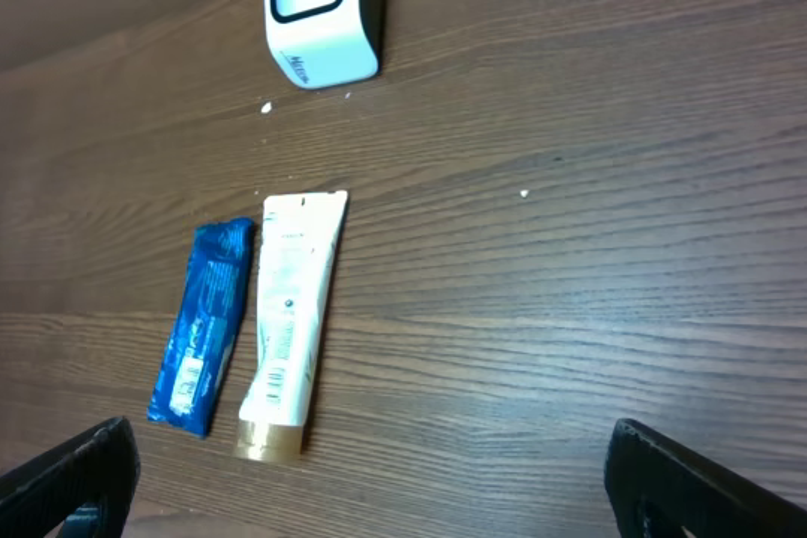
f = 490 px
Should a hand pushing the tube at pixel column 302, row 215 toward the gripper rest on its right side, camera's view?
no
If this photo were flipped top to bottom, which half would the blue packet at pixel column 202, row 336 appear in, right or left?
left
